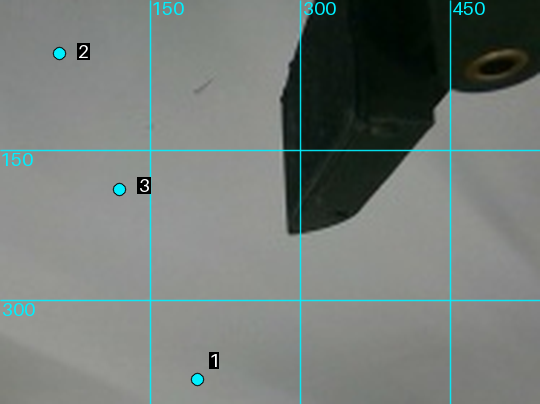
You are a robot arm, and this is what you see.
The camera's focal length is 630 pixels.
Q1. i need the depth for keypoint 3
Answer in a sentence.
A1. The camera depth at keypoint 3 is 0.193 meters.

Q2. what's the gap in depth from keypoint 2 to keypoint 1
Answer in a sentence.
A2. The front-to-back separation from keypoint 2 back to keypoint 1 is 0.105 meters.

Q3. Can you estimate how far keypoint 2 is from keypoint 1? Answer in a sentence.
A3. In the real scene, keypoint 1 and keypoint 2 are separated by 0.158 meters, point to point.

